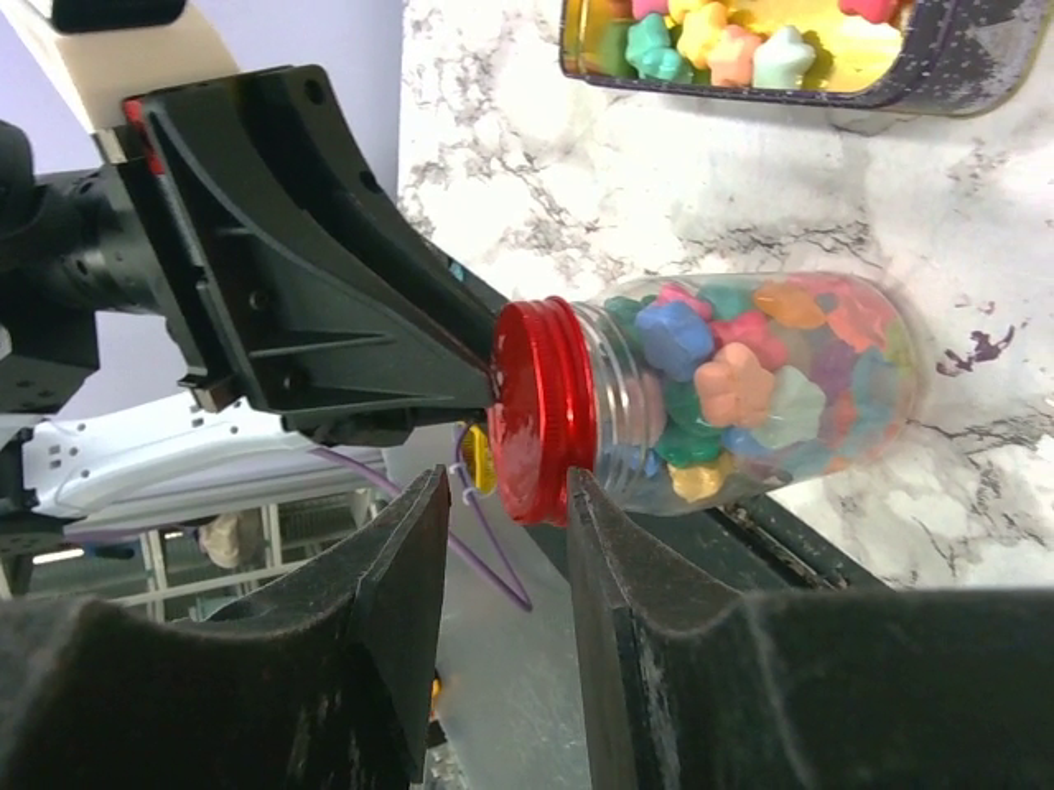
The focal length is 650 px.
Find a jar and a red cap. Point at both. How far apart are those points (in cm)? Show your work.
Jar: at (704, 390), depth: about 17.3 cm
Red cap: at (544, 415), depth: about 15.9 cm
Offset across the image: about 4.3 cm
Depth offset = 17.3 - 15.9 = 1.4 cm
Total distance = sqrt(offset across the image^2 + depth offset^2) = sqrt(4.3^2 + 1.4^2) = 4.5 cm
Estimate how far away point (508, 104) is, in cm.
44.2
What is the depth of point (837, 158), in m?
0.23
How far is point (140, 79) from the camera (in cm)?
17.8
